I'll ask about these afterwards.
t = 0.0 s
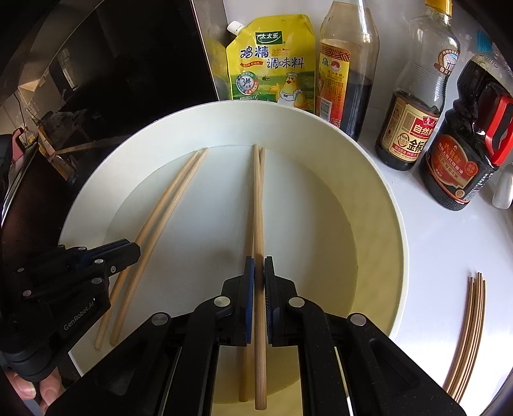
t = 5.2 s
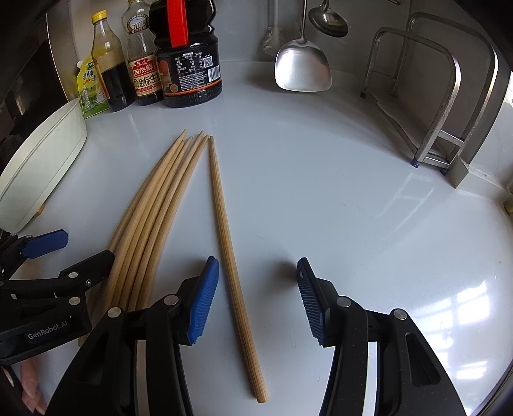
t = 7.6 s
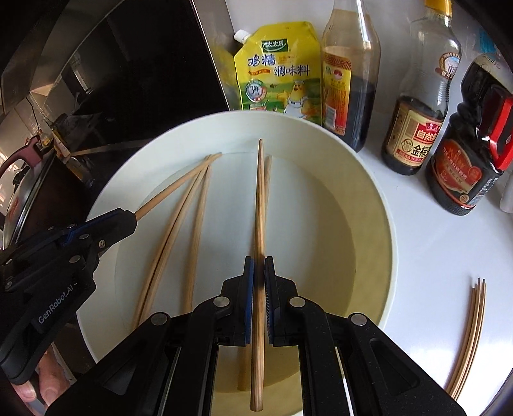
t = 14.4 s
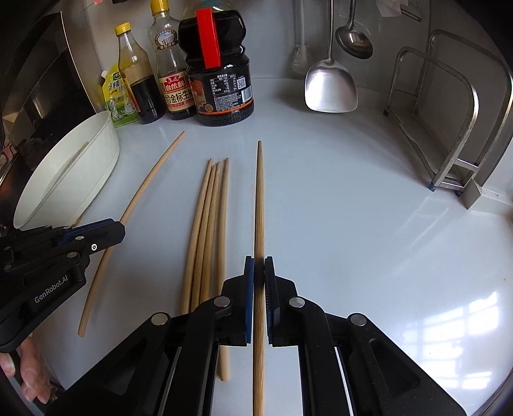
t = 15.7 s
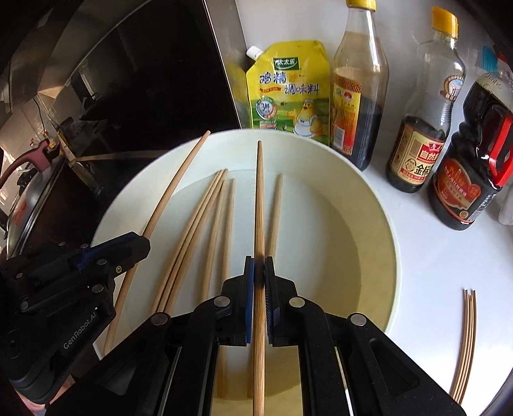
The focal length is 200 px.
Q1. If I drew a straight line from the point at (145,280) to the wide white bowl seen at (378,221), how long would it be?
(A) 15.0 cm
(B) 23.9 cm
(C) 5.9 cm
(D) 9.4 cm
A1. (B)

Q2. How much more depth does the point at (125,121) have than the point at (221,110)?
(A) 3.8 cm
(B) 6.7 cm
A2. (B)

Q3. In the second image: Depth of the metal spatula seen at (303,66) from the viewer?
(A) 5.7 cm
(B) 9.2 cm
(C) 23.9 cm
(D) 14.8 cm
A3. (C)

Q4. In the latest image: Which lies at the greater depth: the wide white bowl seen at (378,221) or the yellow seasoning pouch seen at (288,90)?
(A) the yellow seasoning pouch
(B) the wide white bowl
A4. (A)

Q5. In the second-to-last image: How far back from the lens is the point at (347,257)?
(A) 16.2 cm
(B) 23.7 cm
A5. (A)

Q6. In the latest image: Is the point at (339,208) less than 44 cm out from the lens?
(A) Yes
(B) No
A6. (A)

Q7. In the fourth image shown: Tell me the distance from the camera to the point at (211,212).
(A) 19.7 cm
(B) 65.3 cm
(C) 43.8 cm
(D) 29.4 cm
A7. (A)

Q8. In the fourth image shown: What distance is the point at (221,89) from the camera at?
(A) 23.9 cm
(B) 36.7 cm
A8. (A)

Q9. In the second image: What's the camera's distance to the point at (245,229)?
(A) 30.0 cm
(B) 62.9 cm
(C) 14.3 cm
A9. (C)

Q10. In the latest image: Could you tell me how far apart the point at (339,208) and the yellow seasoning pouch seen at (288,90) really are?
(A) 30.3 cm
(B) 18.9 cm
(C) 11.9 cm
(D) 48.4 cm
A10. (B)

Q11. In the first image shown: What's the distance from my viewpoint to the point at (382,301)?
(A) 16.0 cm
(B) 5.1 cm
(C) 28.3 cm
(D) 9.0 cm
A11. (D)

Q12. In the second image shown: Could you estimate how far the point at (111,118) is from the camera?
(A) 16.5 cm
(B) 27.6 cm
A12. (B)

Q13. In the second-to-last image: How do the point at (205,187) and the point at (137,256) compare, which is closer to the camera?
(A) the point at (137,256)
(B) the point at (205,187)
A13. (A)

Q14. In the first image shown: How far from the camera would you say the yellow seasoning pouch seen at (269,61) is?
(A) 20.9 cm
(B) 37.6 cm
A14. (A)

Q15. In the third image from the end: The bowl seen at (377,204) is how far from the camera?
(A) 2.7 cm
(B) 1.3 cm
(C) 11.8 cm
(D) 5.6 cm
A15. (C)

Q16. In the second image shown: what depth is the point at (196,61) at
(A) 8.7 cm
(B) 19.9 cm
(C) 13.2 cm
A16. (B)

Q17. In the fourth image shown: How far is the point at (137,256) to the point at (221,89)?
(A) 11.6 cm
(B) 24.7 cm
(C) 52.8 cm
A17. (B)

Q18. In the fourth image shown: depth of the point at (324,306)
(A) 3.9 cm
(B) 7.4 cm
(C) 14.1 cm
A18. (C)

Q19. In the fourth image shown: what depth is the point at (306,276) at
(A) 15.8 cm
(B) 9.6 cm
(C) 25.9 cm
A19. (A)

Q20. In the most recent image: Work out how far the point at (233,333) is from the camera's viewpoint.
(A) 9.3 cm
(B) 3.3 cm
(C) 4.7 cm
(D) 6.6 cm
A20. (D)

